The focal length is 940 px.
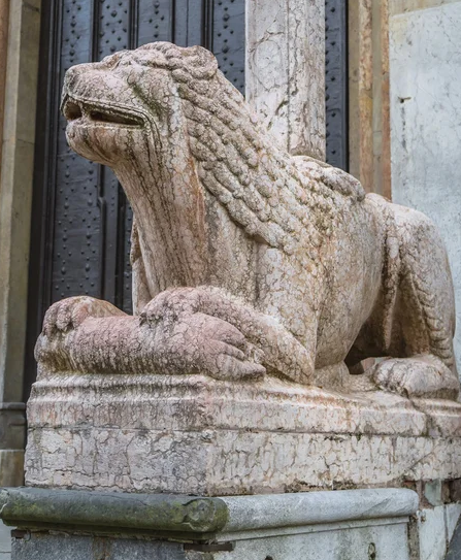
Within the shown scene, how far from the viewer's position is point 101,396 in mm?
2712

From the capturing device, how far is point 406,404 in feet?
11.1

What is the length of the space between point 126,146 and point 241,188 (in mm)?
385

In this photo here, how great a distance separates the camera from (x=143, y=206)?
2902mm

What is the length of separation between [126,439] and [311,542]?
2.11 ft

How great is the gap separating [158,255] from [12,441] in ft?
11.4

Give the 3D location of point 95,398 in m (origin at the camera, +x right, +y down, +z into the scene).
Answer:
(-0.39, 0.34, 2.72)

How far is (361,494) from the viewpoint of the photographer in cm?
297

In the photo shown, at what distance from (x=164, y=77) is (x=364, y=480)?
4.73ft

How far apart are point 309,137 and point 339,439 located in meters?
1.26

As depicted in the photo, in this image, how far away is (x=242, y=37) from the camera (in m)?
5.70

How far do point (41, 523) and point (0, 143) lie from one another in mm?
4172

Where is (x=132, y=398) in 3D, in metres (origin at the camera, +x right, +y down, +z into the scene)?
(-0.28, 0.33, 2.64)

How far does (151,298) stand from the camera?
319cm

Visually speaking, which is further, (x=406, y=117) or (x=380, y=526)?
(x=406, y=117)

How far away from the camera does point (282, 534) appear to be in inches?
104

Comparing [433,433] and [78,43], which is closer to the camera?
[433,433]

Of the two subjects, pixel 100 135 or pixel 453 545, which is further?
pixel 453 545

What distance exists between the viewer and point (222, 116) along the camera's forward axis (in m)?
2.91

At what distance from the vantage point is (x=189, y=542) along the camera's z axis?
242cm

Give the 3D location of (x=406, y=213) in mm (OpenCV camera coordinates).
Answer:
(690, -258, 3665)

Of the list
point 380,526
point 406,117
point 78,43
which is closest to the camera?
point 380,526

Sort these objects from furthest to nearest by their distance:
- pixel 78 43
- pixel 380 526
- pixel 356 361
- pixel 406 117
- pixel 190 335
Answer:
pixel 78 43, pixel 406 117, pixel 356 361, pixel 380 526, pixel 190 335
